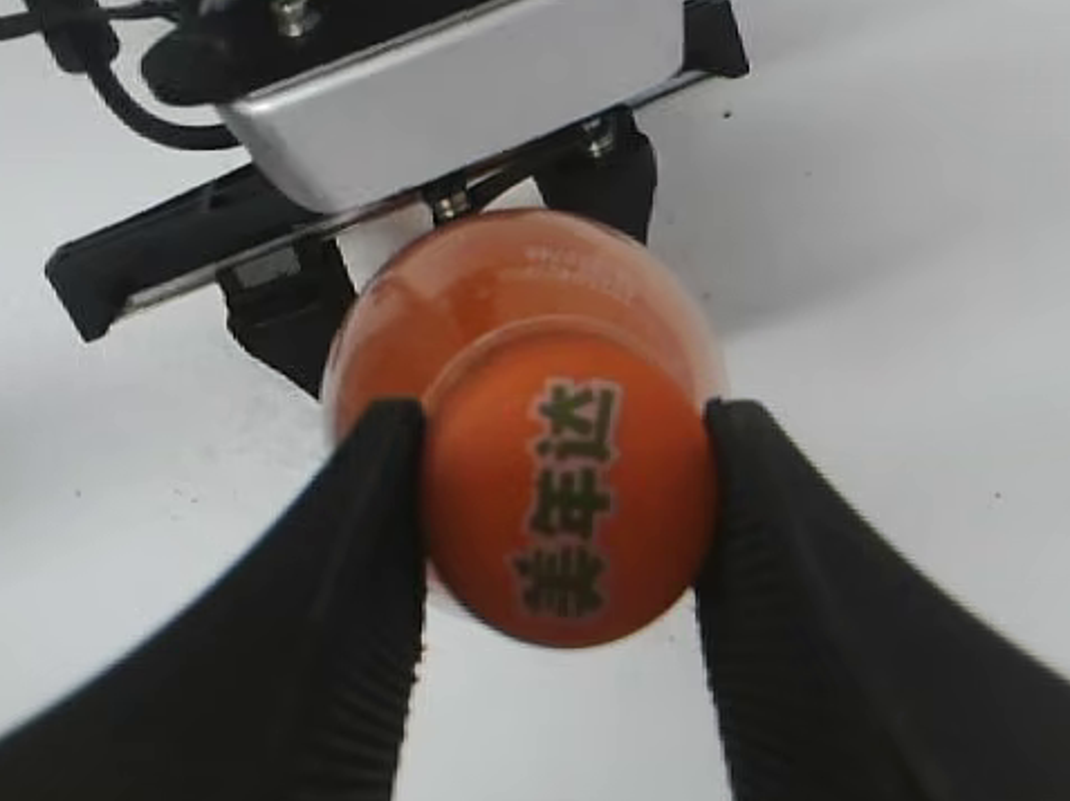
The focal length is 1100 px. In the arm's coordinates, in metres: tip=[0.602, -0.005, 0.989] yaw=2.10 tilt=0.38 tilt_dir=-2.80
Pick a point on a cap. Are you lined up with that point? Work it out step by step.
Cap: at (570, 512)
Going straight down, the gripper lands at: (568, 484)
Gap right in the picture ≈ -0.002 m
Gap up in the picture ≈ 0.003 m
Picture right, in the arm's axes = (cos(yaw), sin(yaw)) = (cos(2.10), sin(2.10)) = (-0.505, 0.863)
Picture up, in the arm's axes = (-sin(yaw), cos(yaw)) = (-0.863, -0.505)
Move = gap right × picture right + gap up × picture up = -0.002 × (-0.505, 0.863) + 0.003 × (-0.863, -0.505) = (-0.002, -0.003) m
Target = tip + move = (0.602, -0.005) + (-0.002, -0.003) = (0.600, -0.008) m
Length of the move = √((-0.002)² + (-0.003)²) = 0.004 m
Lined up (within 0.02 m)? 0.004 < 0.02, so yes
